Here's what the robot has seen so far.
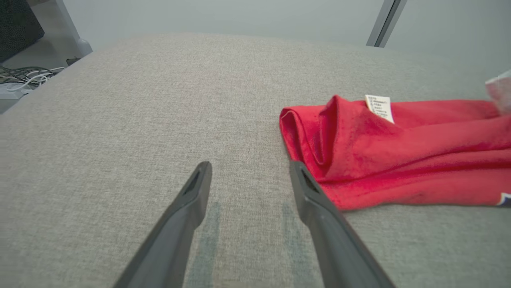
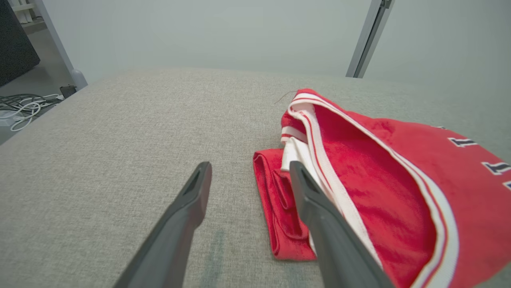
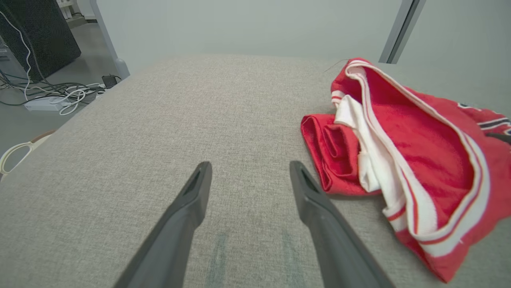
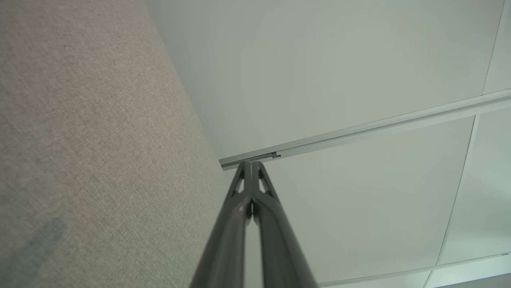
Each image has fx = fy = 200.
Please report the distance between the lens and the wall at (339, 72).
24.5 in.
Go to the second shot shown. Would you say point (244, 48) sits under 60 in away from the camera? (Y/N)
Y.
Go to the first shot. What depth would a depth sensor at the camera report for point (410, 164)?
5.5 in.
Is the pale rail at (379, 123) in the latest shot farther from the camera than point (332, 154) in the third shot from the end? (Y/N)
Y.
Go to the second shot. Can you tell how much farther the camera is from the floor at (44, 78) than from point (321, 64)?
19.8 in.
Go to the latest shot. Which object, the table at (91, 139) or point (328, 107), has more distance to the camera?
Point (328, 107).
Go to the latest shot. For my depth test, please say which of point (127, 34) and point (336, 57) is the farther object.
Point (336, 57).
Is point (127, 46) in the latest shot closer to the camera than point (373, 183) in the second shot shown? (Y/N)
N.
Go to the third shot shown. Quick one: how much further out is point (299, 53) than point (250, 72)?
13.0 in.
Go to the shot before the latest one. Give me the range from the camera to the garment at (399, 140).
6.1 in.
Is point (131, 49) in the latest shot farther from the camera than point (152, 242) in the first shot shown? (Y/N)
Y.
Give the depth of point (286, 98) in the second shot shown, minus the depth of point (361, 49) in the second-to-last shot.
-13.4 in.
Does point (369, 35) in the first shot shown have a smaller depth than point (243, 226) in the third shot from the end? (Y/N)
N.
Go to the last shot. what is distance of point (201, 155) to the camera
14.2 in.
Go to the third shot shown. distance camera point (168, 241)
2.5 in.
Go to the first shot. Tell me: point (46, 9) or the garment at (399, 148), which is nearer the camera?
The garment at (399, 148).
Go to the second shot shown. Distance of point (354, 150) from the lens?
6.2 in.
